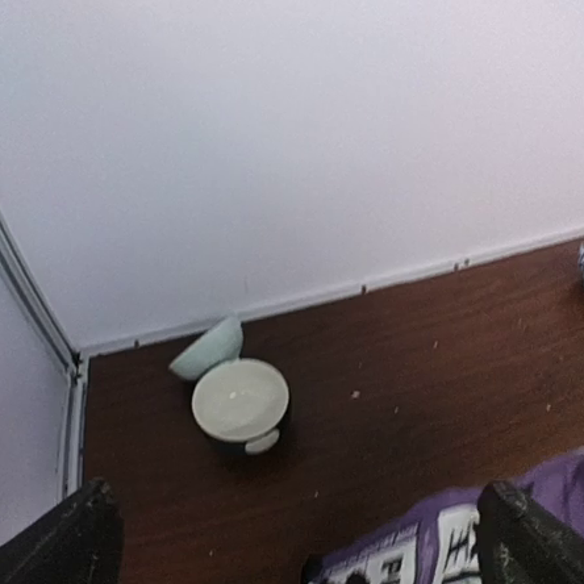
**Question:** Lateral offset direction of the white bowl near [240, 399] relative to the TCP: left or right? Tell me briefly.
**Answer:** The white bowl near [240, 399]? left.

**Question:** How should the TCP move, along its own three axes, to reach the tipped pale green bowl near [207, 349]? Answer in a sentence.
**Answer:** Move 10.8 cm to the left, 19.6 cm down and 37.1 cm forward.

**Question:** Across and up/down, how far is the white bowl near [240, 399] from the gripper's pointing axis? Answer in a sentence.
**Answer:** To line the gripper up with the white bowl near [240, 399] in its own frame, it should move 6.5 cm to the left and 22.9 cm down.

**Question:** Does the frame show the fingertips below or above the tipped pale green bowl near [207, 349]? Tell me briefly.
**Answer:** The fingertips appear below the tipped pale green bowl near [207, 349] in the frame.

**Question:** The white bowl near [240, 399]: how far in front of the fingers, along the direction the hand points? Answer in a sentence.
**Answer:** It's 32.0 cm.

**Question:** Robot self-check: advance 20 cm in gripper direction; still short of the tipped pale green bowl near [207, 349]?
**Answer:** Yes

